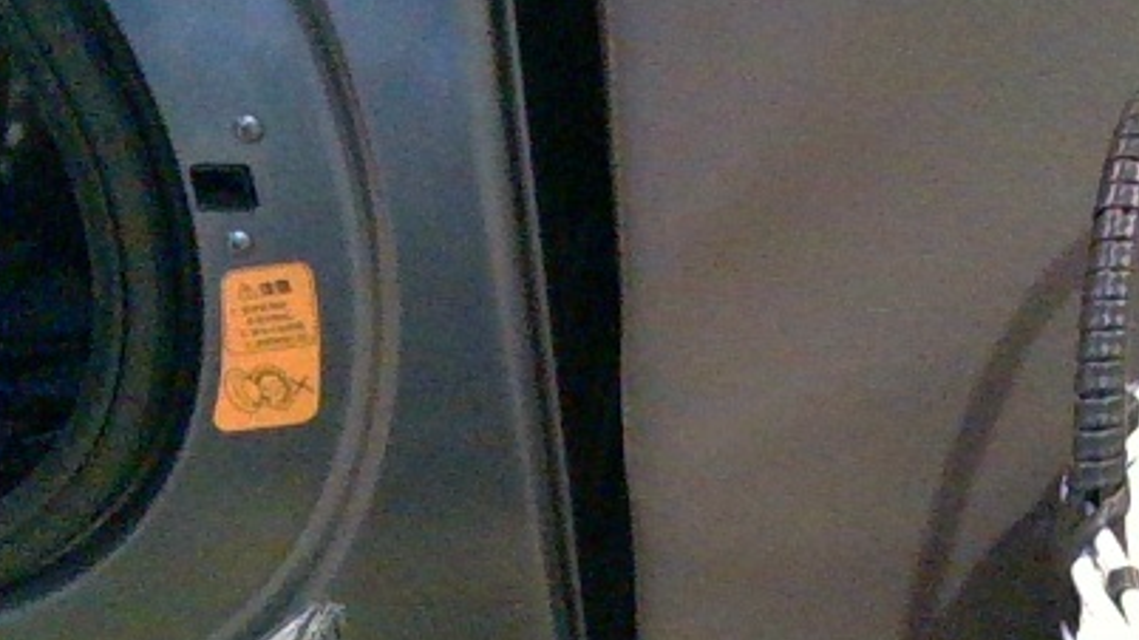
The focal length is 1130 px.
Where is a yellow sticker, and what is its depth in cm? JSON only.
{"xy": [270, 301], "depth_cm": 36.4}
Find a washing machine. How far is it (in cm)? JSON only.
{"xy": [168, 310], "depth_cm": 36.8}
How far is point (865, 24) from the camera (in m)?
0.330
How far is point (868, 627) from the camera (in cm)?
44.8
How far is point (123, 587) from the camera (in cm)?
43.1
